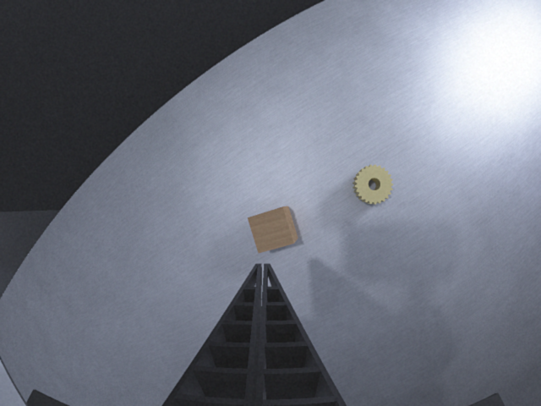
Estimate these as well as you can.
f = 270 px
**Pick the farther one: the point at column 235, row 272 or the gear at column 379, row 183.**
point at column 235, row 272

**Pick the farther one: the block at column 273, row 229 or the point at column 216, row 0.**
point at column 216, row 0

**Pick the farther one: the point at column 45, row 87 or the point at column 506, row 173.**
point at column 45, row 87

**Pick the farther one: the point at column 456, row 55 or the point at column 184, row 64.**
point at column 184, row 64

**Let me know the depth of the point at column 375, row 117. Answer in cm. Digits only.**
19

**What is the distance between the block at column 273, row 229 and the gear at column 379, row 183, measured point to point in cm? Digits only.**
8

**If I drew a straight line from the point at column 456, row 55 to the point at column 506, row 173, how long would it be in cm? Digits only.**
11

**Distance from the point at column 375, row 117 to the point at column 216, row 0 in cm? Digits only.**
54

